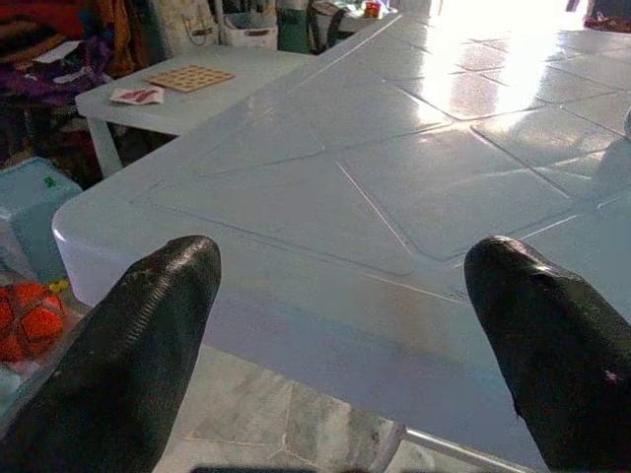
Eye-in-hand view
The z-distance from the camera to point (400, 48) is 49 centimetres.
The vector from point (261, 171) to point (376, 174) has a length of 6 centimetres.
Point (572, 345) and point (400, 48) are 50 centimetres apart.
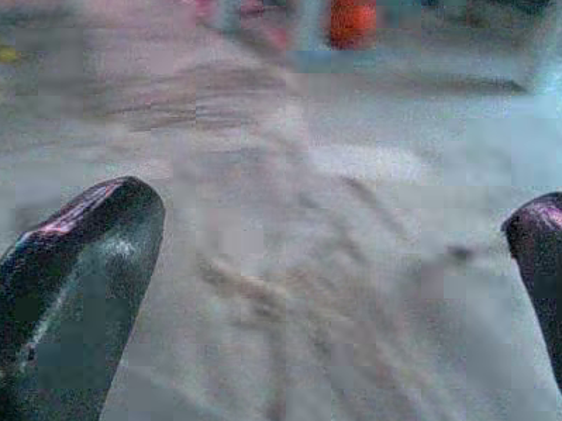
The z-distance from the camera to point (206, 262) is 103 centimetres.
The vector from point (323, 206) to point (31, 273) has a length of 111 centimetres.
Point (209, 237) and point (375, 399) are 41 centimetres apart.
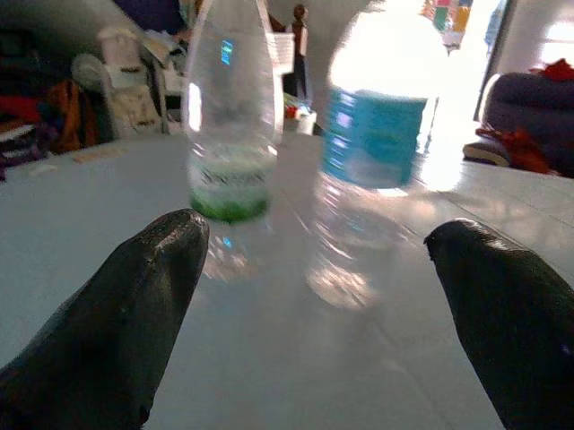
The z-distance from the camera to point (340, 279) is 28 centimetres.
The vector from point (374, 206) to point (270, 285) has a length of 10 centimetres.
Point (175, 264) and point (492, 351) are 7 centimetres apart.
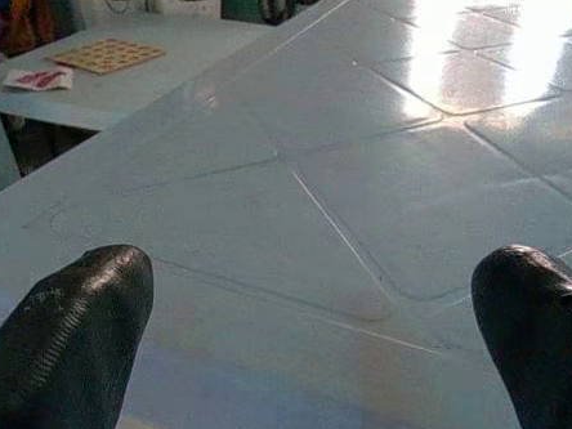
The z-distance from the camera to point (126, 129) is 25 centimetres.
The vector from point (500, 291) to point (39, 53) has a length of 134 centimetres.
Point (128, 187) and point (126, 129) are 6 centimetres apart.
